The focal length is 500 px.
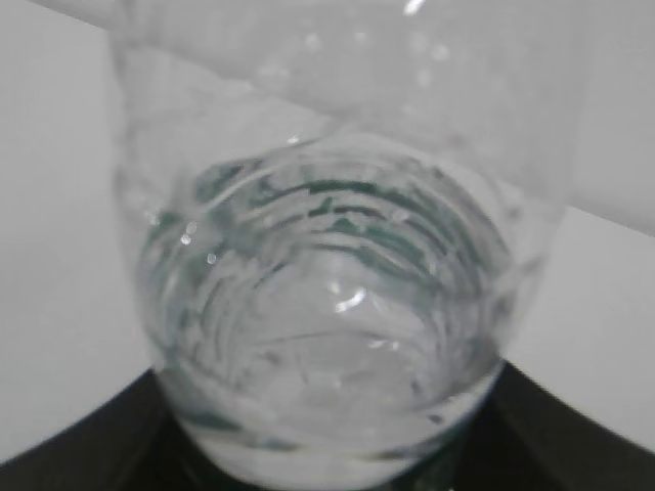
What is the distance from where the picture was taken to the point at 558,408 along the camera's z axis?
3.14 inches

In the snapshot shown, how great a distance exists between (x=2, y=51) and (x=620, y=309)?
0.602 m

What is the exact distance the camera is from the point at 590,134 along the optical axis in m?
0.376

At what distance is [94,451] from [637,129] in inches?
15.52

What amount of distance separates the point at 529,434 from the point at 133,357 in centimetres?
21.8

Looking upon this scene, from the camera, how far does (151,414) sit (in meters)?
0.076

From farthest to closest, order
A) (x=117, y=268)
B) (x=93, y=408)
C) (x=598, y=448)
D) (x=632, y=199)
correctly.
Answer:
(x=632, y=199) > (x=117, y=268) > (x=93, y=408) > (x=598, y=448)

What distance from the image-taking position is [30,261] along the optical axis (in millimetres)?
291

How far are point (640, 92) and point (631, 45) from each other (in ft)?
0.107

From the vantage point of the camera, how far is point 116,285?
0.928 feet

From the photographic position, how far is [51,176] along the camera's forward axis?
35.8 cm

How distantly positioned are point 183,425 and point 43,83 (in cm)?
48.6

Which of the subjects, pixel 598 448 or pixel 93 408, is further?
pixel 93 408

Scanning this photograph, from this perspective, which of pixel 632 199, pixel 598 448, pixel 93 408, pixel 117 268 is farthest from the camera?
pixel 632 199

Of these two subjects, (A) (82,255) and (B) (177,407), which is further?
(A) (82,255)

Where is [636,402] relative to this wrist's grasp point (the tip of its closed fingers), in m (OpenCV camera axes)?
(0.156, 0.063, 0.135)

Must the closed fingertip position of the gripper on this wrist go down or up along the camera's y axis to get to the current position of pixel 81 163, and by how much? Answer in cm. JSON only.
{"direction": "up", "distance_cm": 7.3}

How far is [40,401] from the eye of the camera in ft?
0.736

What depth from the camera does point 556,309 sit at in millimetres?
305

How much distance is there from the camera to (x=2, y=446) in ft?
0.678

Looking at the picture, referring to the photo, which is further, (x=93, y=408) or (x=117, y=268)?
(x=117, y=268)

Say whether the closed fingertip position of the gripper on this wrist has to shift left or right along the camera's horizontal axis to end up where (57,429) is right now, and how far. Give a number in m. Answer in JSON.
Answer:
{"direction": "left", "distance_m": 0.114}

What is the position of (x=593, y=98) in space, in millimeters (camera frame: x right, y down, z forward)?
(187, -92, 360)

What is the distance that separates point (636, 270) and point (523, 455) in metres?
0.328

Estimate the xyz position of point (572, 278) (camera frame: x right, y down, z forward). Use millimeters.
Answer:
(159, 34, 330)

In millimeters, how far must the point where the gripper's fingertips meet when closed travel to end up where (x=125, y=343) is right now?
170

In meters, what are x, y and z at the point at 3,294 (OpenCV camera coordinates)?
(-0.174, 0.036, 0.271)
